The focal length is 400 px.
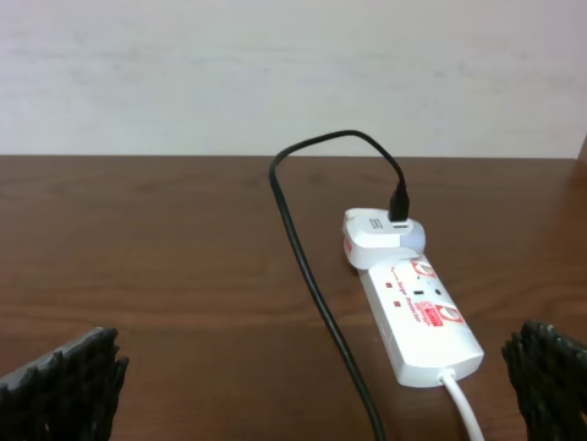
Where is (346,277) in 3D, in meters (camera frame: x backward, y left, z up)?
(-0.377, -0.051, -0.054)

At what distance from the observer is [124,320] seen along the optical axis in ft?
1.068

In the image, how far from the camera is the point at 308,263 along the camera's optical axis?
39.4cm

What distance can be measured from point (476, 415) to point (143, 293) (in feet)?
0.913

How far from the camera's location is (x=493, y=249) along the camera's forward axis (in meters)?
0.425

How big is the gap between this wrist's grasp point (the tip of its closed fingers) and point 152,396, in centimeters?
21.6

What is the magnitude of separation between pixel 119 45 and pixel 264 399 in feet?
1.572

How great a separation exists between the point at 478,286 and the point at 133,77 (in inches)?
19.70

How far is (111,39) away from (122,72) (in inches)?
1.65

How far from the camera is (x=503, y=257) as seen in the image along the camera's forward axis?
0.412m

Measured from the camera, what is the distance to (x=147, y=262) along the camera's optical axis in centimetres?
39.0

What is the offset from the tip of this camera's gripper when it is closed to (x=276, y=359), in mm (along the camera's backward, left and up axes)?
(-201, 14, -69)

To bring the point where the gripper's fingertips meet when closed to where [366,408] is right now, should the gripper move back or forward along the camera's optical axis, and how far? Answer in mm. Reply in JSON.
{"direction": "forward", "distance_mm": 167}

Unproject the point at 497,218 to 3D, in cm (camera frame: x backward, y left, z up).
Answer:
(-47.7, -24.9, 0.2)

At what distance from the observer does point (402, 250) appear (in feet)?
1.135

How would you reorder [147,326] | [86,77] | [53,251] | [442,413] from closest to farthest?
[442,413]
[147,326]
[53,251]
[86,77]

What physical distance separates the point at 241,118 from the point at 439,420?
466mm

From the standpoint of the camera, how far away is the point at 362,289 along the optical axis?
0.362 metres

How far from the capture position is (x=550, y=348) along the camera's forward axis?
76 millimetres

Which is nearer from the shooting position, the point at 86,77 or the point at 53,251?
the point at 53,251

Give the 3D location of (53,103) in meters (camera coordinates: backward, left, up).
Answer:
(-0.554, 0.332, 0.162)

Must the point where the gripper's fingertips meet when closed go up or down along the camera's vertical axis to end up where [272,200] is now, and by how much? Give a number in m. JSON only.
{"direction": "up", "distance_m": 0.060}

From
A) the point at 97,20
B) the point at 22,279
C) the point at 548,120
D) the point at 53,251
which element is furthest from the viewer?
the point at 548,120

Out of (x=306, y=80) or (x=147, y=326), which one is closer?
(x=147, y=326)

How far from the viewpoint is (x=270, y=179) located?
538mm

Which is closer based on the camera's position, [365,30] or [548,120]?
[365,30]

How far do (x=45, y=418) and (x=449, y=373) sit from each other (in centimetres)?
25.6
